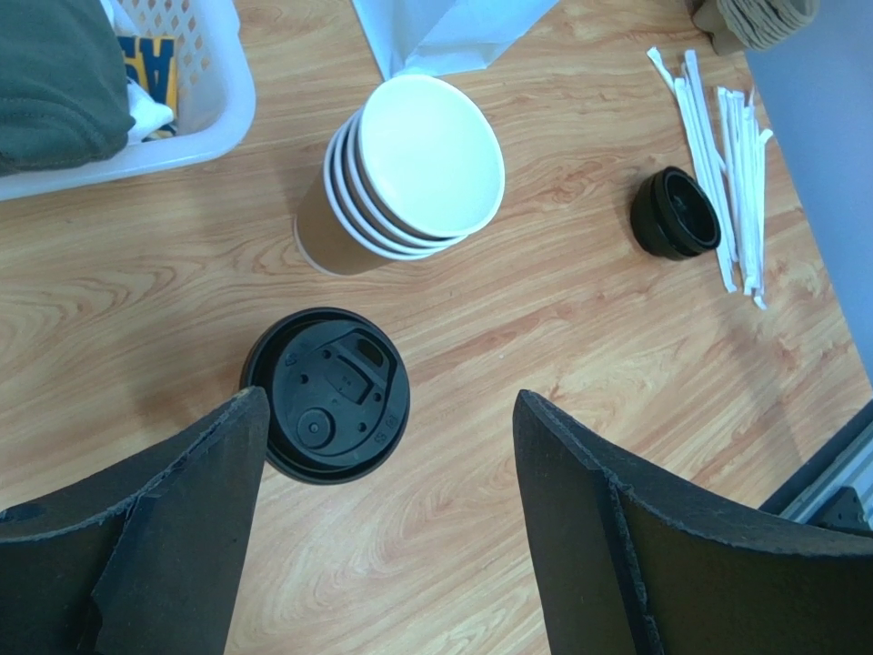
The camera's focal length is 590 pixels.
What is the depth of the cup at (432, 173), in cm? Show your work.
True size ≈ 8.7 cm
Opposite edges: (409, 75), (448, 237)
Size in the image = √((448 - 409)² + (237 - 75)²) = 167 px
Distance from the camera = focal length × true size / size in the image = 590 × 8.7 / 167 = 30.7 cm
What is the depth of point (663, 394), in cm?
55.3
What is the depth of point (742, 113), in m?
0.700
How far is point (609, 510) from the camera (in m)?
0.084
